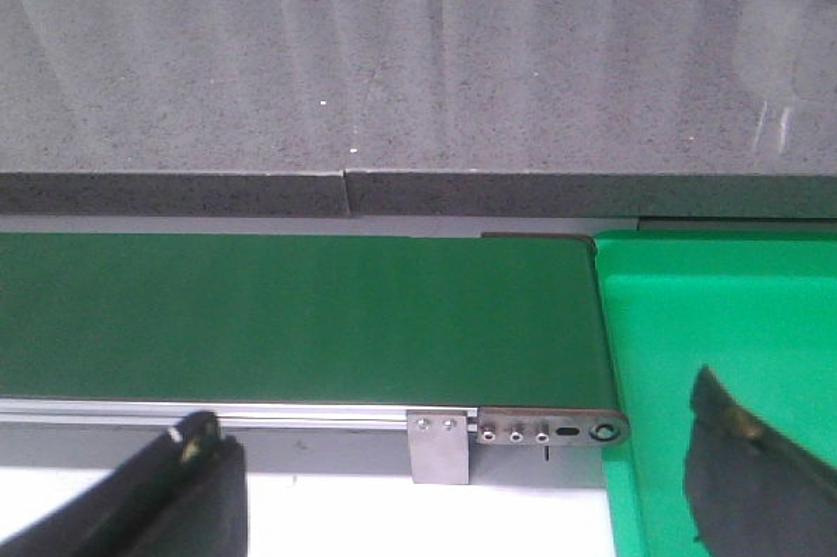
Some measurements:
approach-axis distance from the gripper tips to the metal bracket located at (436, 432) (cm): 22.9
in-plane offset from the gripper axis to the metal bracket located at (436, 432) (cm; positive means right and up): -1.0, -15.1
